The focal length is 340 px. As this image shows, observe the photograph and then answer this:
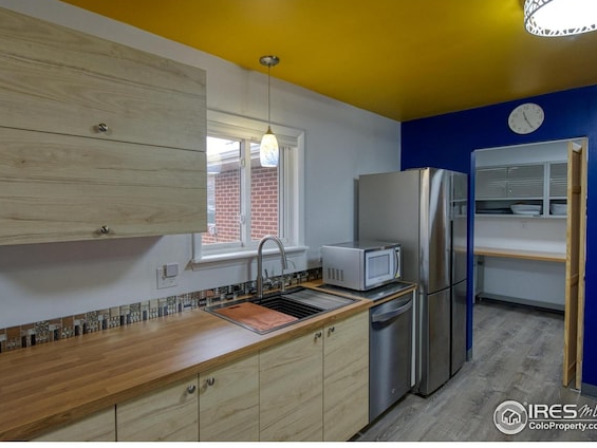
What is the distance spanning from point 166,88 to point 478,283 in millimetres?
5323

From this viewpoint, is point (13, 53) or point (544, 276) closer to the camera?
point (13, 53)

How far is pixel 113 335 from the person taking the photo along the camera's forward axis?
5.13 feet

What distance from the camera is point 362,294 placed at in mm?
2350

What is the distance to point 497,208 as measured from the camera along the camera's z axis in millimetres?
5267

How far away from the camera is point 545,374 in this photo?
10.0 feet

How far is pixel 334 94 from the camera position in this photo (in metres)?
2.80

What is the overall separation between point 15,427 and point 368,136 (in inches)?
124

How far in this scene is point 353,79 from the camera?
2466 millimetres

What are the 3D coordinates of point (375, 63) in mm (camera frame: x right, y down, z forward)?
(487, -1018, 2196)

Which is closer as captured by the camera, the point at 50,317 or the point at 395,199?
the point at 50,317

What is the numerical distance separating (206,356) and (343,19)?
1.67 m

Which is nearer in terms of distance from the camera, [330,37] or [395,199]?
[330,37]

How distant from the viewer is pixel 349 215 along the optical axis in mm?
3156

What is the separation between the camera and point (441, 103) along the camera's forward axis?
3063 mm

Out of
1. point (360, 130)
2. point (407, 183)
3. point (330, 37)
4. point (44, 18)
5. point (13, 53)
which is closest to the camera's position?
point (13, 53)

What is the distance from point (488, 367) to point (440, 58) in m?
2.74

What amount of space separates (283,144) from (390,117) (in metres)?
1.56

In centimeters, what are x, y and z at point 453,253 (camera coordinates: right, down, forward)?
(132, 25, 294)

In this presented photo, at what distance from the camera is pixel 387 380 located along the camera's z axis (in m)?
2.37

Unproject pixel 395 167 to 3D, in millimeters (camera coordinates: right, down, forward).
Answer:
(1048, -611, 3733)

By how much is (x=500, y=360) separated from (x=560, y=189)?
2.62 meters

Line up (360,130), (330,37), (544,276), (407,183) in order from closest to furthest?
(330,37) → (407,183) → (360,130) → (544,276)
